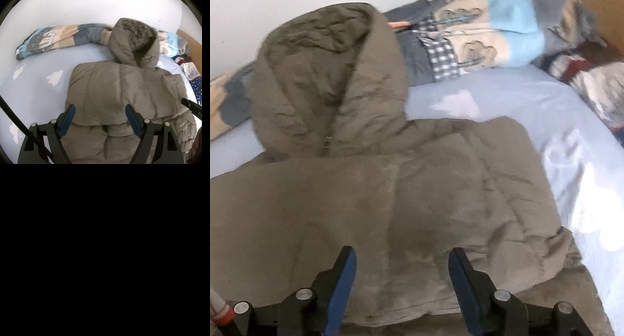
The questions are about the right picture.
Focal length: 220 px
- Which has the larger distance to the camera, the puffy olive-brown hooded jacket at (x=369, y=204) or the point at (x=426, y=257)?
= puffy olive-brown hooded jacket at (x=369, y=204)
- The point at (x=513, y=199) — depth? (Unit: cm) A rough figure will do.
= 18
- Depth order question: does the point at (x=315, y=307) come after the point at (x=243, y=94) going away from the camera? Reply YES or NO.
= NO
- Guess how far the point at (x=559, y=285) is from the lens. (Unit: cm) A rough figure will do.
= 14
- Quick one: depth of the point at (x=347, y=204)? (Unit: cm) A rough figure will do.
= 17
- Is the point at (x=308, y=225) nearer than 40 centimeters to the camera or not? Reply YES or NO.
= YES
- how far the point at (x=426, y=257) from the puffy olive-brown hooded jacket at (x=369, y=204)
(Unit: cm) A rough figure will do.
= 6
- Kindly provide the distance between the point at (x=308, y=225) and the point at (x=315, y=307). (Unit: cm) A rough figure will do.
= 10
